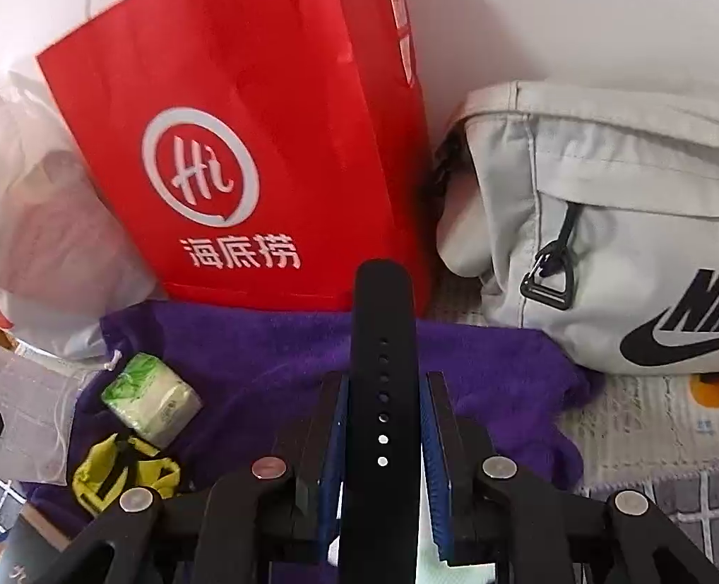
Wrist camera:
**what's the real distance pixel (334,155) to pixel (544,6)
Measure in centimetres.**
About 19 cm

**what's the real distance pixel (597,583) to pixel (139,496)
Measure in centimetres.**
About 8 cm

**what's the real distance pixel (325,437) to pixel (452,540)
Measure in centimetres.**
About 3 cm

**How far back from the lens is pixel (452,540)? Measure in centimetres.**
About 6 cm

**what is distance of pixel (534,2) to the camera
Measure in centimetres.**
About 23 cm

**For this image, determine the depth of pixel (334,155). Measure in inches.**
About 9 in

